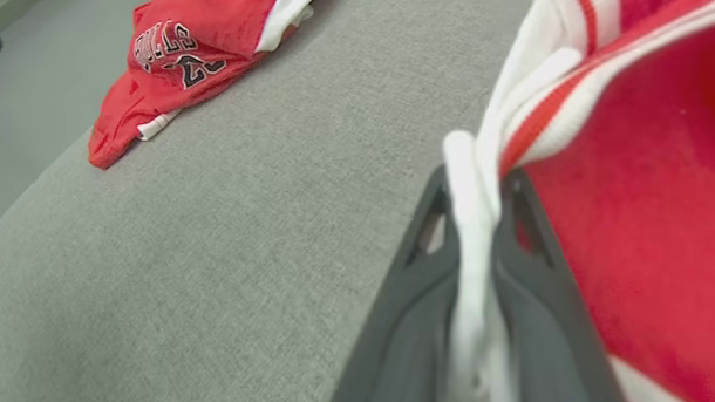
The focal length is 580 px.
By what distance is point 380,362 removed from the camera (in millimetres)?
69

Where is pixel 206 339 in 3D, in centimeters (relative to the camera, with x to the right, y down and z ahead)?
(-6.2, 5.8, 26.8)

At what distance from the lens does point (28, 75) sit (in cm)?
215.4

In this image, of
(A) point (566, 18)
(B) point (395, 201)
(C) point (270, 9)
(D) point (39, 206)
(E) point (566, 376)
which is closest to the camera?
(E) point (566, 376)

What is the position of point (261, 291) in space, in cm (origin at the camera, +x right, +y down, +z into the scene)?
(-4.0, 3.8, 26.4)

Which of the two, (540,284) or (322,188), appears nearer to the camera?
(540,284)

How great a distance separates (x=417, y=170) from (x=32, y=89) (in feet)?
6.876

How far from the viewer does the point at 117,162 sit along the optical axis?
43.0 cm

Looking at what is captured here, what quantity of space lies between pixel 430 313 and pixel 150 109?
1.266ft

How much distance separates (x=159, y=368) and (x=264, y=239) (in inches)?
2.69

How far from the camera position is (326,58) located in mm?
366

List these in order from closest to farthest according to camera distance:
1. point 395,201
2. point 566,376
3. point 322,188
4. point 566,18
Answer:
point 566,376, point 566,18, point 395,201, point 322,188

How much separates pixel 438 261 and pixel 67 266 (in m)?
0.350

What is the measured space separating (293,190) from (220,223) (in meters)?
0.044

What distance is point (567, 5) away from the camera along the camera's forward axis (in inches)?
3.93

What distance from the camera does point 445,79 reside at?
11.20 inches

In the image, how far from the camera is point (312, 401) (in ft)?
0.703

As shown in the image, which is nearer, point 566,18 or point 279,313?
point 566,18

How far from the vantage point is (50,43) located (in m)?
2.263

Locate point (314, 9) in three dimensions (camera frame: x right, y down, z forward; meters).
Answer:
(-0.032, -0.142, 0.432)

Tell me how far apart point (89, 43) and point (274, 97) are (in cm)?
191.4

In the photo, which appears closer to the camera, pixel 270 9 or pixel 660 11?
pixel 660 11

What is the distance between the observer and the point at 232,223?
30.7 cm
